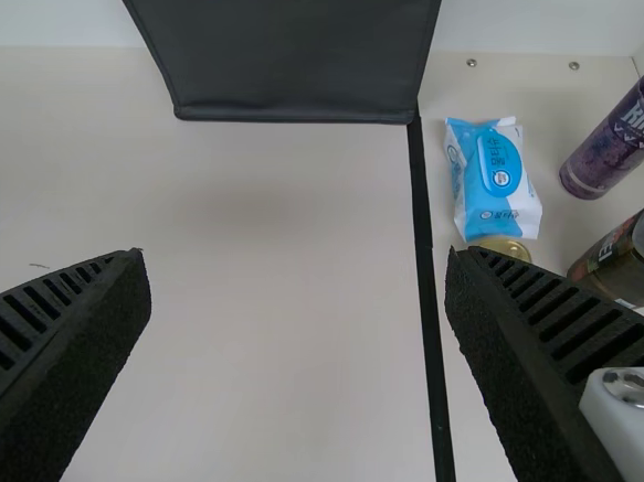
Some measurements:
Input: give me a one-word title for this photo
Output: tabletop
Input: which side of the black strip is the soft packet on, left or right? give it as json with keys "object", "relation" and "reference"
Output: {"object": "soft packet", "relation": "right of", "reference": "black strip"}
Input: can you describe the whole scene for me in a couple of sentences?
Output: a gripper with dark ribbed fingers is open over a pale, mostly empty surface, with a black panel-like thing at the top and a black strip running down the middle right. over on the right there's a blue and white packet, a purple cylinder, a dark jar-like container and something gold and round peeking out below the packet.
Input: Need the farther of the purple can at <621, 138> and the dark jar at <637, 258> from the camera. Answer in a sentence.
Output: Between the purple can at <621, 138> and the dark jar at <637, 258>, the object deeper in the scene is the purple can.
